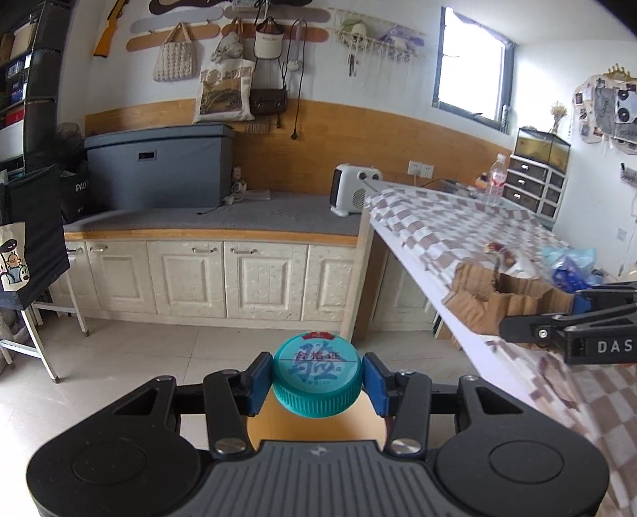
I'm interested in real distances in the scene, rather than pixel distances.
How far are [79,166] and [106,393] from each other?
42.29 inches

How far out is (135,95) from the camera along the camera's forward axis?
118.7 centimetres

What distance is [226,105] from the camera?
48.99 inches

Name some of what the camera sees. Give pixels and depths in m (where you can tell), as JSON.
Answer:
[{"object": "checked cloth", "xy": [450, 214], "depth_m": 0.722}, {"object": "tiled floor", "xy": [199, 350], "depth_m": 1.221}, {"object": "plastic water bottle", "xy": [497, 179]}, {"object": "teal bottle cap", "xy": [318, 374], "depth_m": 0.133}, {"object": "white heater", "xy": [354, 195], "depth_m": 1.287}]

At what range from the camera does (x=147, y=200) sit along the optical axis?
1.183m

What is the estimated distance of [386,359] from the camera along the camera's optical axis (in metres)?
1.307

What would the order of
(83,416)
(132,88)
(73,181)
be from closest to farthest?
(83,416)
(73,181)
(132,88)

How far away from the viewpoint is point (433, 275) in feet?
1.637

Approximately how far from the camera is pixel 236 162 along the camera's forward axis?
1487 millimetres

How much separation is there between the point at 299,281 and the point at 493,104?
183.7cm

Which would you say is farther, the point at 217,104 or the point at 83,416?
the point at 217,104

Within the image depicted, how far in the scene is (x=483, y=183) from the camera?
1.618 metres

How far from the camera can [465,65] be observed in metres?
1.359

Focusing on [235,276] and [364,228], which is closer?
[364,228]

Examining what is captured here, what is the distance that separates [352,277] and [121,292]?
3.580ft

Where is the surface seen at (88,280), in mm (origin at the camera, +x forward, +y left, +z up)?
(1144, 1128, 47)

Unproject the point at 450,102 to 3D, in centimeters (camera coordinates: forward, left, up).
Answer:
(148.9, -85.1, 121.0)

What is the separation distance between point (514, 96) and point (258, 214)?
195.5 centimetres
